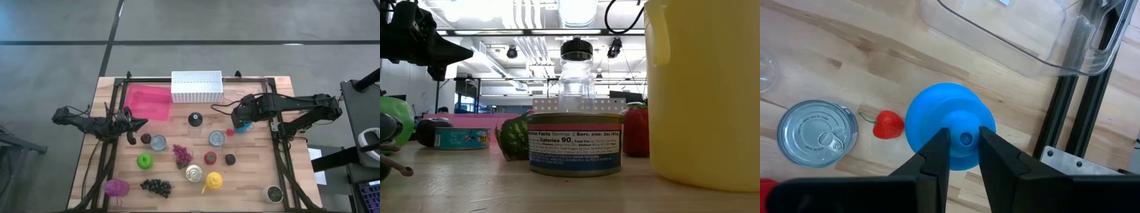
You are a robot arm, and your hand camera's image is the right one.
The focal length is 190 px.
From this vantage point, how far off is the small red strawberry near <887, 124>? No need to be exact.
about 25 cm
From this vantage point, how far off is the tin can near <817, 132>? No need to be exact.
about 24 cm
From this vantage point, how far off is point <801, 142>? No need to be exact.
about 24 cm
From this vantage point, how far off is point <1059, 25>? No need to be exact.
about 32 cm
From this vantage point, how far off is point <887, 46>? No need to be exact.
about 28 cm
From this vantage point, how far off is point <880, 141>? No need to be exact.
about 28 cm
